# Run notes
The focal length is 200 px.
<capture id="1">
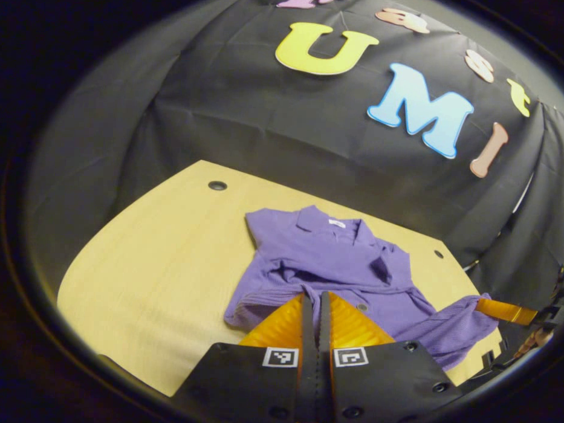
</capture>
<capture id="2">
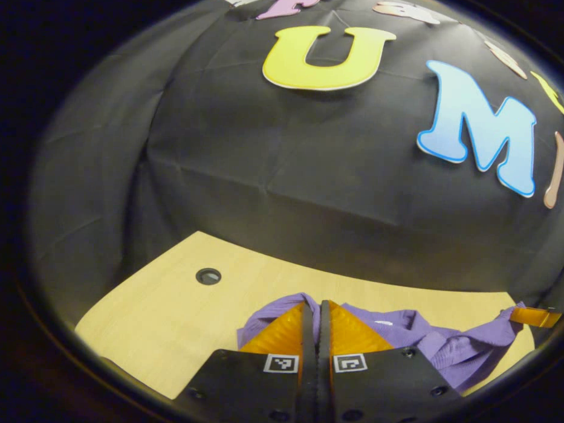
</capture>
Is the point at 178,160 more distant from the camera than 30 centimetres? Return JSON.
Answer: {"result": true}
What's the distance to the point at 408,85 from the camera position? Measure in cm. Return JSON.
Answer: {"result_cm": 22.1}
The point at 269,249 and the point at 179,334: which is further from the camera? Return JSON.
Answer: {"result": "point at 269,249"}
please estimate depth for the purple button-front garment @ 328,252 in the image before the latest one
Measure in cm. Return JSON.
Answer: {"result_cm": 41.7}
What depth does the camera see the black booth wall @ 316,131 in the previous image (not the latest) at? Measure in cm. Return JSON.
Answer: {"result_cm": 54.0}
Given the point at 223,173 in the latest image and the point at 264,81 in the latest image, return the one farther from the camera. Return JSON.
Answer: {"result": "point at 223,173 in the latest image"}
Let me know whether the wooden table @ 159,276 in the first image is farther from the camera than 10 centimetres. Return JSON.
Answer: {"result": true}
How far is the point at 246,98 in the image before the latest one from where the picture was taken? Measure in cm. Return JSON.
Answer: {"result_cm": 51.0}
